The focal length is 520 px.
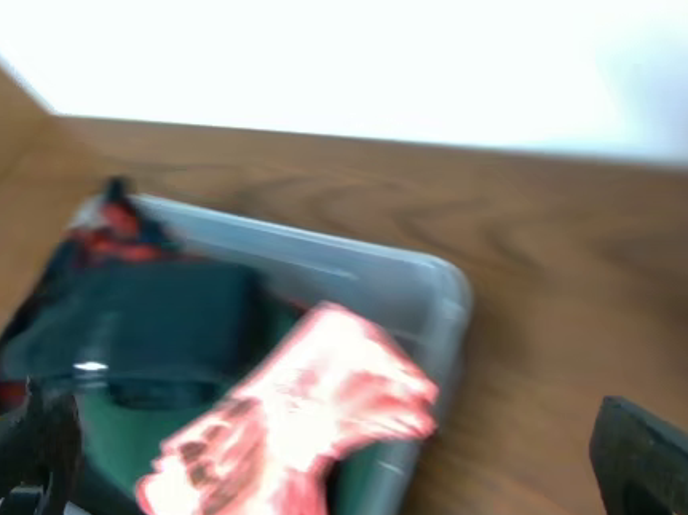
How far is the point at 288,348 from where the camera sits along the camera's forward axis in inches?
14.32

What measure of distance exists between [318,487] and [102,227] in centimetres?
31.7

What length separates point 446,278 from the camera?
346 mm

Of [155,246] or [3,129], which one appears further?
[3,129]

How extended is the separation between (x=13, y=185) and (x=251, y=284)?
0.657 m

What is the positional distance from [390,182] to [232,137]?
25.6 cm

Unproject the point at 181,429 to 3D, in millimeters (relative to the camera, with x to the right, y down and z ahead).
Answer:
(-116, 122, 368)

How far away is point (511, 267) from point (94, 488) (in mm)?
398

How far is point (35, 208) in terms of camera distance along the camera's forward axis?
2.547 ft

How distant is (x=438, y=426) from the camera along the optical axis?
43.1 centimetres

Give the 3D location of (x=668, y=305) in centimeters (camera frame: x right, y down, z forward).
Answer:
(26.3, 3.9, 42.3)

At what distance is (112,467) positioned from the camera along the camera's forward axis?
36.3 cm

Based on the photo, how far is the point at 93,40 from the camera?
67.4 centimetres

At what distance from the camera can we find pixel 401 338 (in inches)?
17.99

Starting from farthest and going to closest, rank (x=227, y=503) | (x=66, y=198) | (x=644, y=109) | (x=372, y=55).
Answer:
1. (x=66, y=198)
2. (x=372, y=55)
3. (x=644, y=109)
4. (x=227, y=503)

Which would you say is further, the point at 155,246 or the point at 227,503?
the point at 155,246

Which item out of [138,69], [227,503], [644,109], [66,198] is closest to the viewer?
[227,503]

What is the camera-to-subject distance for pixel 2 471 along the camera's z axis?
0.074 m

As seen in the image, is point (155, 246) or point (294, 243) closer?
point (294, 243)

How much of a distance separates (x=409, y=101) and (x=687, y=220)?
0.283 meters

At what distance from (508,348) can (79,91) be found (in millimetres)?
753

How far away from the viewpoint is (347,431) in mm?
306

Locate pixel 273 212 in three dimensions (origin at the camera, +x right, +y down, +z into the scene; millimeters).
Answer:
(-83, -53, 611)
